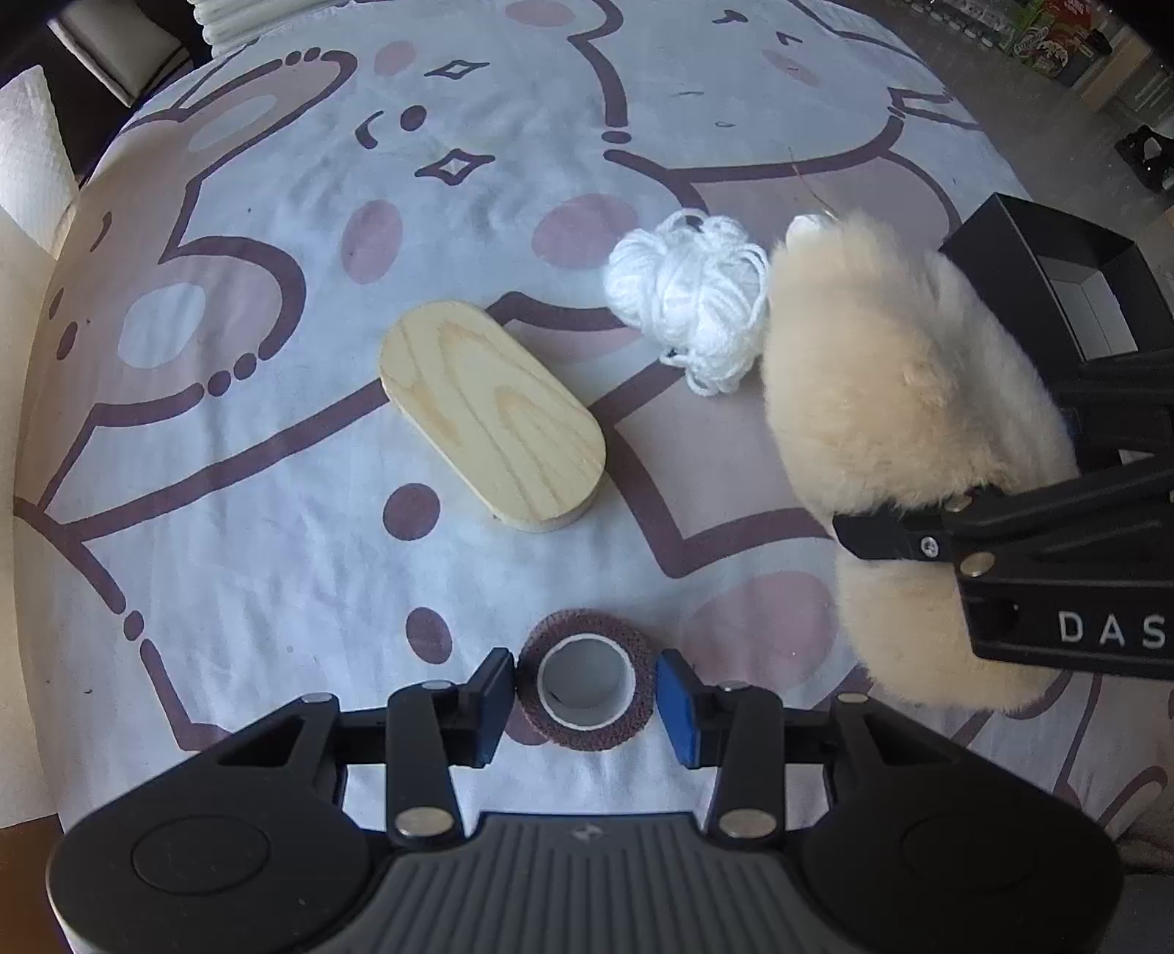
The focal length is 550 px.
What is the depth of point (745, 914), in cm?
4.5
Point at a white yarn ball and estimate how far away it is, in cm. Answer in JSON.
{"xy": [687, 286], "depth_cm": 17.0}
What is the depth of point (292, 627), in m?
0.18
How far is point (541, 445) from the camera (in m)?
0.17
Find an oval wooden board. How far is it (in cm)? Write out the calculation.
Position in the image: (519, 439)
Endpoints: (445, 458), (543, 366)
Apparent span = √((543 − 445)² + (458 − 366)²) = 134 px
Actual span ≈ 4.4 cm
Depth = focal length × actual span ÷ apparent span = 550 × 4.4 ÷ 134 = 18.1 cm
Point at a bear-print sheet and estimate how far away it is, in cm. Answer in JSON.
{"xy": [238, 534], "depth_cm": 18.3}
